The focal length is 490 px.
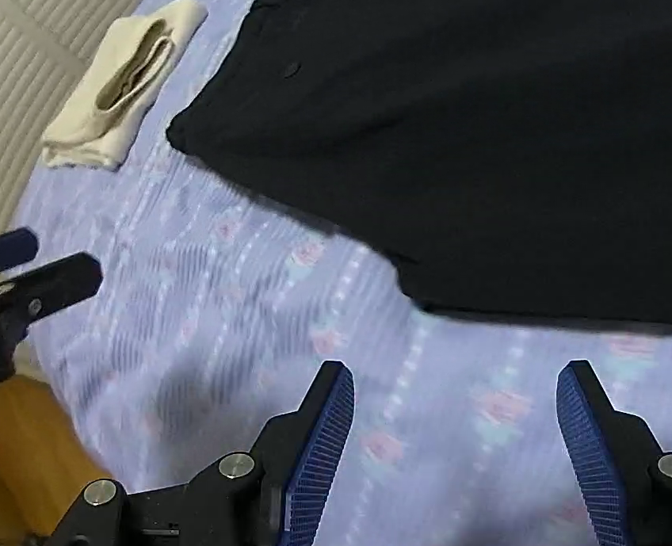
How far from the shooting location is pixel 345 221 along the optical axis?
260mm

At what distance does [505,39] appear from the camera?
10.26 inches

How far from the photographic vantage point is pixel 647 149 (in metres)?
0.194

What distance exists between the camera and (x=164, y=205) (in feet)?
1.431

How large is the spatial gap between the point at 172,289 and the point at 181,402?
0.093 m

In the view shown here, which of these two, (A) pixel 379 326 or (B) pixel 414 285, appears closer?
(B) pixel 414 285

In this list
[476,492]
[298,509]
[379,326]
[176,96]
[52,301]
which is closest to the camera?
[298,509]

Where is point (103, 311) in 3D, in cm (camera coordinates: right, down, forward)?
(-23.3, 4.0, 44.7)

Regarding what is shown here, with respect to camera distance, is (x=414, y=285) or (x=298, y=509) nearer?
(x=298, y=509)

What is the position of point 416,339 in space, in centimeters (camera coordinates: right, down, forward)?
(4.0, 3.4, 24.6)

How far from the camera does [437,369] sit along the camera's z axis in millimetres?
234

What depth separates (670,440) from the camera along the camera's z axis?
0.529 feet

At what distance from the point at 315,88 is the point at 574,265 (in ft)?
0.752

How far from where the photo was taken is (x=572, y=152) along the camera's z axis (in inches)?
8.36

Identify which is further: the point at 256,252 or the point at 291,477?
the point at 256,252

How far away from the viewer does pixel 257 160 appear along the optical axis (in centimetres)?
34.3

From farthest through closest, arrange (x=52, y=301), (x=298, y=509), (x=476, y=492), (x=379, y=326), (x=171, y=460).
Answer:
(x=171, y=460) > (x=379, y=326) > (x=476, y=492) > (x=52, y=301) > (x=298, y=509)

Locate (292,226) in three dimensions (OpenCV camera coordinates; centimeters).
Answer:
(-3.0, -3.0, 32.4)

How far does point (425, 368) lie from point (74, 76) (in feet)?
4.938

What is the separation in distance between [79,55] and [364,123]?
1.411m

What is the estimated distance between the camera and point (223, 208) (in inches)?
15.00

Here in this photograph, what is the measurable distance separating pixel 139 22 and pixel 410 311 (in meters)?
0.577

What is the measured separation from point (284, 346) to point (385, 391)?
2.96 inches
